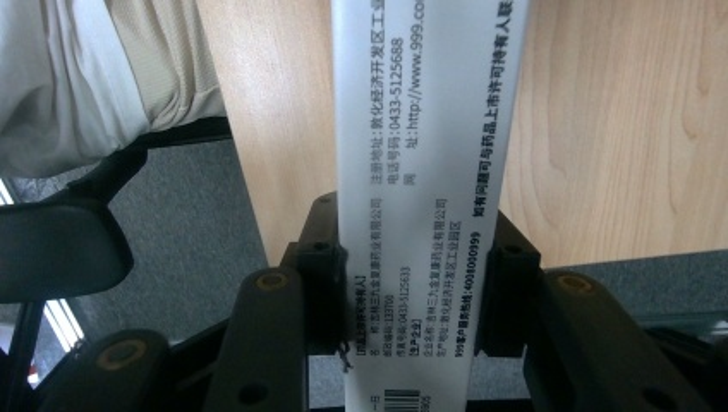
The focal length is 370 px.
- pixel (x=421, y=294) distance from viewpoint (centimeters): 7.6
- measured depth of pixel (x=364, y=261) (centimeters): 7.4
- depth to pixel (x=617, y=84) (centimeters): 26.9
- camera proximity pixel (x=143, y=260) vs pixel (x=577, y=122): pixel (x=577, y=122)
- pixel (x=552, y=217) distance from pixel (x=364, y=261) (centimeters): 29.0
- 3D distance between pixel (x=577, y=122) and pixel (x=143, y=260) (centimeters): 111.5
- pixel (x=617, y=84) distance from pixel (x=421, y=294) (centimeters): 28.0
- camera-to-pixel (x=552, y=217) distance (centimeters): 31.6
